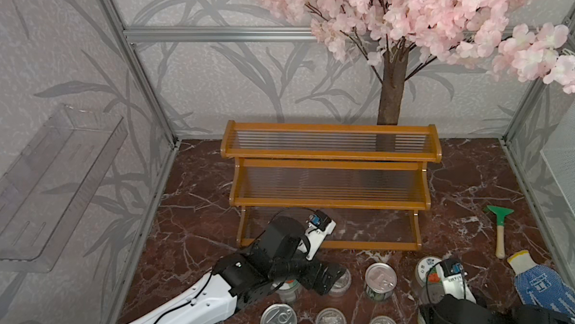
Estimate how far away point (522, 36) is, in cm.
50.7
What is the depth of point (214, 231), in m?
1.004
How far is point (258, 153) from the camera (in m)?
0.789
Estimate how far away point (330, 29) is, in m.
0.778
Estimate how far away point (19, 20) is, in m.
0.665
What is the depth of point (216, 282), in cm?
54.4
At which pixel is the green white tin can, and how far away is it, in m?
(279, 323), 0.735 m
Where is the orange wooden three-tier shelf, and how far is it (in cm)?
(370, 180), 113.0 cm
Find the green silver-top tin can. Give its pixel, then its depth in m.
(380, 278), 0.854 m
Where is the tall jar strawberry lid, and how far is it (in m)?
(292, 291), 0.824 m
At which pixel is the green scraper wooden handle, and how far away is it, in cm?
(501, 213), 100.3 cm
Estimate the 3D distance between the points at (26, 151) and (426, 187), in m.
0.850
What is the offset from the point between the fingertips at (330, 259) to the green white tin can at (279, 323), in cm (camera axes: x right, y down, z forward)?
-10.6, 11.8, -5.5
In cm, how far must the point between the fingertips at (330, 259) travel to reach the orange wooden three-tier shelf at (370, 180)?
40.0
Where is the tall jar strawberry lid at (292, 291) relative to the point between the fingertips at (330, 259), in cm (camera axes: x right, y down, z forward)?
-8.7, 8.4, 3.4
